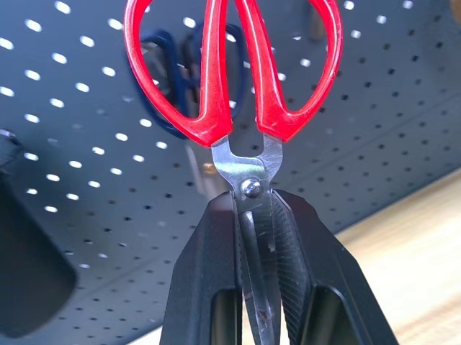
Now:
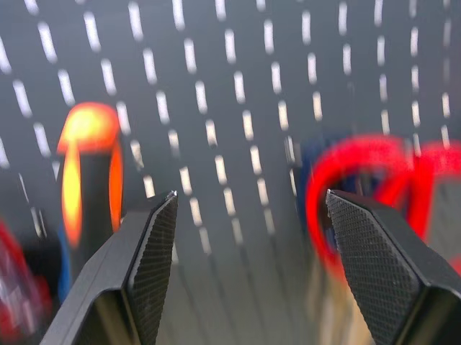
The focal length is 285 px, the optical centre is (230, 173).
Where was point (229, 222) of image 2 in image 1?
[89, 150]
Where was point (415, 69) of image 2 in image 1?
out of view
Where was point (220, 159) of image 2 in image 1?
[59, 101]
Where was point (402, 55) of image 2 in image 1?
out of view
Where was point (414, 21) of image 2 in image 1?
out of view
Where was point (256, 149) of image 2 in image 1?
[83, 86]
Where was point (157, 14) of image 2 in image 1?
out of view
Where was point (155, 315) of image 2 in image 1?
on the gripper
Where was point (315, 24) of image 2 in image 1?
out of view
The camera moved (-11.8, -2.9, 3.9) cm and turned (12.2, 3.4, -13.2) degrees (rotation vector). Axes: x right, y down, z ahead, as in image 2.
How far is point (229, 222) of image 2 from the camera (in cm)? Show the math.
Same point in image 1: (89, 150)
Lens distortion: small
With the camera's turn undone = (89, 150) rotated by (-12.2, -3.4, 13.2) degrees = (71, 176)
Parallax in x = 71 - 229 = -158 px
Pixels from centre = 71 - 230 = -159 px
Depth = (focal length · move right - pixels from centre · move ahead) / parallax = (285 · (-11.8) - (-159) · 3.9) / (-158) = (-3363 - (-620.1)) / (-158) = -2742.9 / (-158) = 17.4 cm
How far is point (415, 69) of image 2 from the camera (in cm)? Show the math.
Same point in image 1: out of view, so can't triangulate
Estimated depth ≈ 16.7 cm
